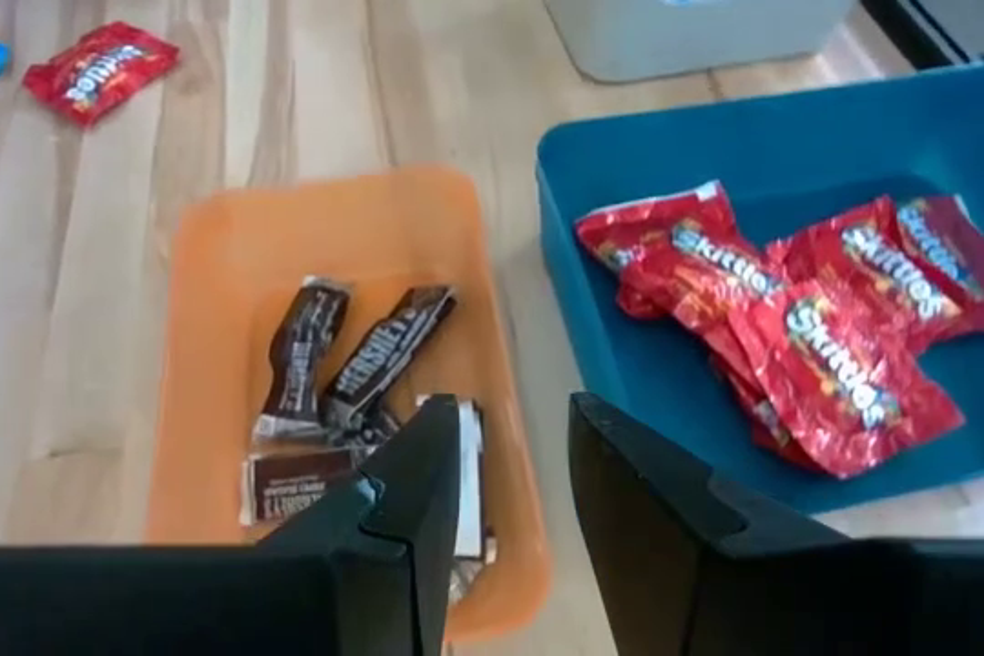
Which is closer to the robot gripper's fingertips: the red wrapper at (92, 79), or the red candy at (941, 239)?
The red candy
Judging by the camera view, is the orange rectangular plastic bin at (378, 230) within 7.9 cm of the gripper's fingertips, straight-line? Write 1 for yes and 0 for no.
0
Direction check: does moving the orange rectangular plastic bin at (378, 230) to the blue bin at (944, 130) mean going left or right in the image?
Right
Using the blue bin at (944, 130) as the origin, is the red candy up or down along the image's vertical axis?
Down
